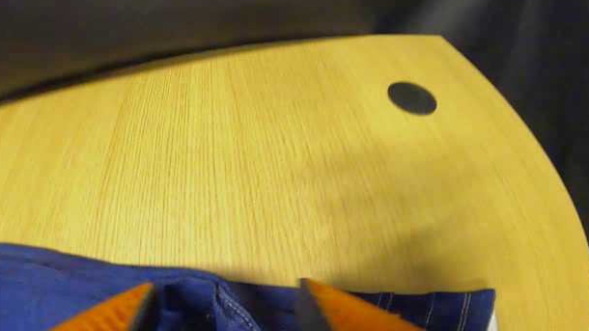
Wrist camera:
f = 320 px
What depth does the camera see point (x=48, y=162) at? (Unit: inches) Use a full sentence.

Point (x=48, y=162) is at a depth of 9.3 inches.

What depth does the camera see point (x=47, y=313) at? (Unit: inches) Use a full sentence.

Point (x=47, y=313) is at a depth of 5.5 inches.

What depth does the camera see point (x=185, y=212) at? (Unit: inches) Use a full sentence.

Point (x=185, y=212) is at a depth of 8.6 inches.

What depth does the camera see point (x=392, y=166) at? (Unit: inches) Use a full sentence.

Point (x=392, y=166) is at a depth of 10.1 inches.

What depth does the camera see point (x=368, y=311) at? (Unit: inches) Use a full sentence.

Point (x=368, y=311) is at a depth of 4.7 inches.

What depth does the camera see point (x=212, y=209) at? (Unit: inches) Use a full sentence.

Point (x=212, y=209) is at a depth of 8.8 inches.

